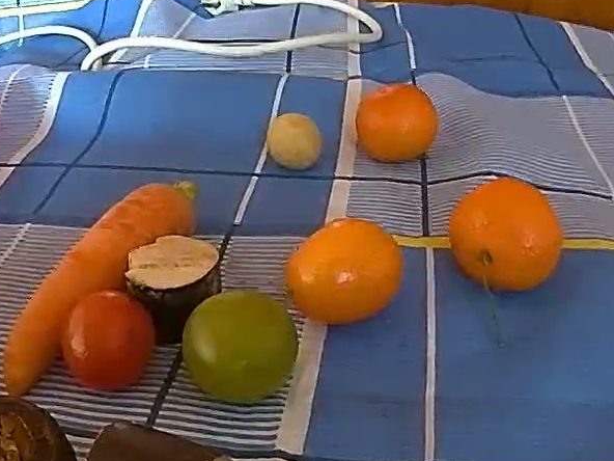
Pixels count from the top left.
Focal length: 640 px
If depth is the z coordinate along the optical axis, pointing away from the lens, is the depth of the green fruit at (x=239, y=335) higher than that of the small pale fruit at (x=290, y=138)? No
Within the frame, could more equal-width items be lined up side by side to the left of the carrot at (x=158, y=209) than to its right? No
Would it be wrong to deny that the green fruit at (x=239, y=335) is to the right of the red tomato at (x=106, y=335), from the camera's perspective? Yes
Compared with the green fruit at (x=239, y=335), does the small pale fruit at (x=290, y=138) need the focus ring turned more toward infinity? Yes
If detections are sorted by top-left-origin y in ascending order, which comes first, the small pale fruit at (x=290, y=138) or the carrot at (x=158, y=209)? The small pale fruit
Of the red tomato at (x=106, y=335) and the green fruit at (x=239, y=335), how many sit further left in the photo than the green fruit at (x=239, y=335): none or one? One
